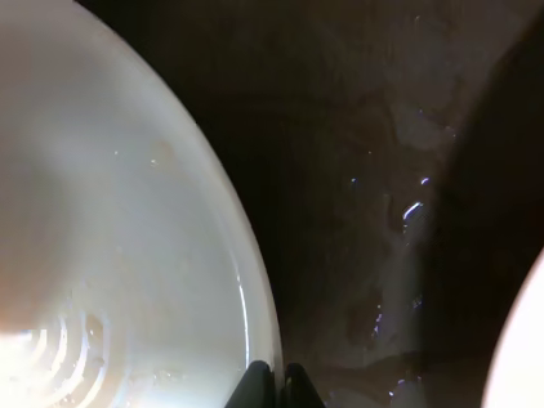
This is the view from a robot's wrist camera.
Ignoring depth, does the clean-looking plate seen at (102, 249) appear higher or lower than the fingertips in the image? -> The clean-looking plate seen at (102, 249) is higher in the image.
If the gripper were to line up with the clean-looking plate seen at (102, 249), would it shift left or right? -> The answer is left.
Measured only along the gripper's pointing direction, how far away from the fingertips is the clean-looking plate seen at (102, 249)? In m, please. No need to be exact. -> 0.03 m from the fingertips.
